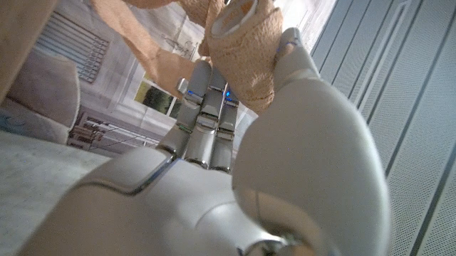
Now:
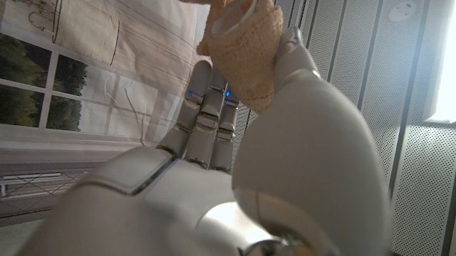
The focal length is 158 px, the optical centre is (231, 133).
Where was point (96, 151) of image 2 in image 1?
hidden
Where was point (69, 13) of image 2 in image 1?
[196, 55]
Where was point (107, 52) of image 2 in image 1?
hidden
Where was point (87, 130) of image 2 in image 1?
hidden
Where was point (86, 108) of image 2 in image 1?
hidden
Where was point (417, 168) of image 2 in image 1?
out of view
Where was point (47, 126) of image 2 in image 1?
[169, 115]
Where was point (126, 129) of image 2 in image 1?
hidden
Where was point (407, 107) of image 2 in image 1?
out of view
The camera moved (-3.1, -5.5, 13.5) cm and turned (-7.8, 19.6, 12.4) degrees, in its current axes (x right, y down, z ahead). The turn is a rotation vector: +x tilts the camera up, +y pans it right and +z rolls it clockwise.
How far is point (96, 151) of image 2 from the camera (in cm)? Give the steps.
Same point in image 1: hidden, so can't triangulate
Depth by eye ≈ 45.8 cm
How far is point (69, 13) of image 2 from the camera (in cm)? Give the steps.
Same point in image 1: (196, 55)
Lens distortion: small, but non-square pixels can throw off triangulation
Depth by eye ≈ 35.5 cm
